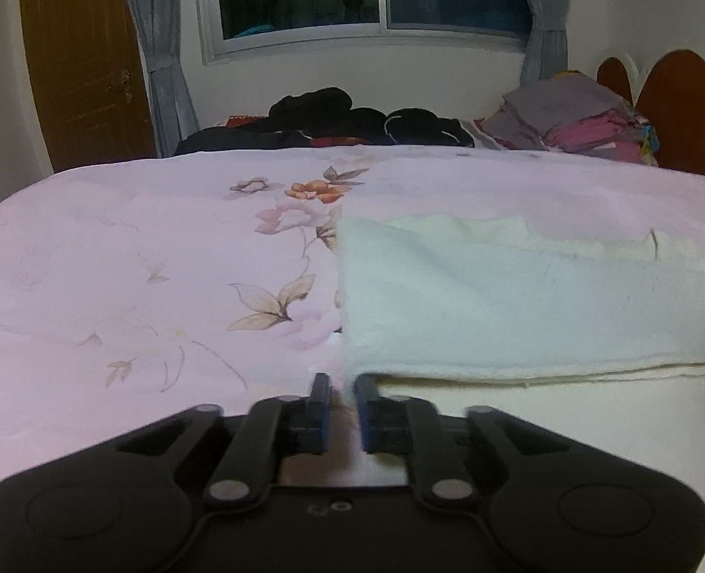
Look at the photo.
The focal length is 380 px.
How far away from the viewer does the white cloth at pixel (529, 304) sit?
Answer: Roughly 0.203 metres.
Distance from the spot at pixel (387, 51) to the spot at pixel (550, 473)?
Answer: Around 1.920 metres, point to point.
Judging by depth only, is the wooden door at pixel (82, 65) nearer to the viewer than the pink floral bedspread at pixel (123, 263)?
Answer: no
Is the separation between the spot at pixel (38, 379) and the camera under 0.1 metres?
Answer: no
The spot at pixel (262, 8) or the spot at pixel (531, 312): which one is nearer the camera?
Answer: That would be the spot at pixel (531, 312).
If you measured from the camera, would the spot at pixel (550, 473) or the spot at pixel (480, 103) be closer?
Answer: The spot at pixel (550, 473), I think.
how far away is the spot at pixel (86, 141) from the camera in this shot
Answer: About 1.717 metres from the camera.
